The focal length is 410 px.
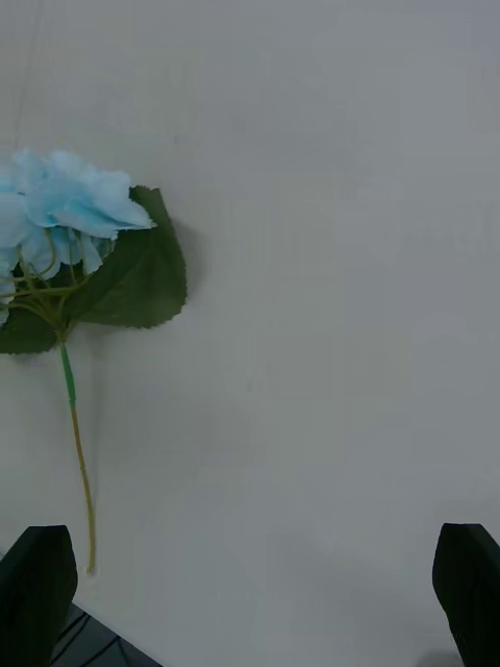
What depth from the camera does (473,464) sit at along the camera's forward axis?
0.226m

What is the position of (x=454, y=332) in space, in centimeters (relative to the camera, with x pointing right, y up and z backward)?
(11.2, 0.1, -21.8)

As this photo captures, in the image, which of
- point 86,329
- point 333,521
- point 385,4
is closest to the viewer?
point 385,4

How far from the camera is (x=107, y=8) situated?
0.812 feet

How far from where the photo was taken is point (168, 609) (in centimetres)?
30.8

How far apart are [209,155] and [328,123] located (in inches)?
2.77

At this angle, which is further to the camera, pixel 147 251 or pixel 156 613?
pixel 156 613

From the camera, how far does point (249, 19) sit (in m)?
0.224

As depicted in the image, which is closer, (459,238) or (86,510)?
(459,238)

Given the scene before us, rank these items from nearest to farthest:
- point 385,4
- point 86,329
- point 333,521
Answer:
point 385,4 < point 333,521 < point 86,329

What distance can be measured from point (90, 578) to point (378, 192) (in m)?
0.355

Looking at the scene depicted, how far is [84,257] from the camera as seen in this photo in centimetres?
22.7

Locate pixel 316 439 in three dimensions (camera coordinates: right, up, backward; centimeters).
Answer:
(4.4, -6.4, -25.1)

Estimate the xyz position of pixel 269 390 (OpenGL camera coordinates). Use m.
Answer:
(0.015, -0.034, -0.255)

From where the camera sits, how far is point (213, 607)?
0.295 meters

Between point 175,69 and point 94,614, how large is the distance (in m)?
0.407

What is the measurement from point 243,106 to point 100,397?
8.40 inches

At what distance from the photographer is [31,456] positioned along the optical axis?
326mm

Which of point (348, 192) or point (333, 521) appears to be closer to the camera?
point (348, 192)

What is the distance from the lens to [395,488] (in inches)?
9.48

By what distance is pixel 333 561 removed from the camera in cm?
26.0

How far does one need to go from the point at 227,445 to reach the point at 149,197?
161mm

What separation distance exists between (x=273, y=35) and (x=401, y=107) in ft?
0.266
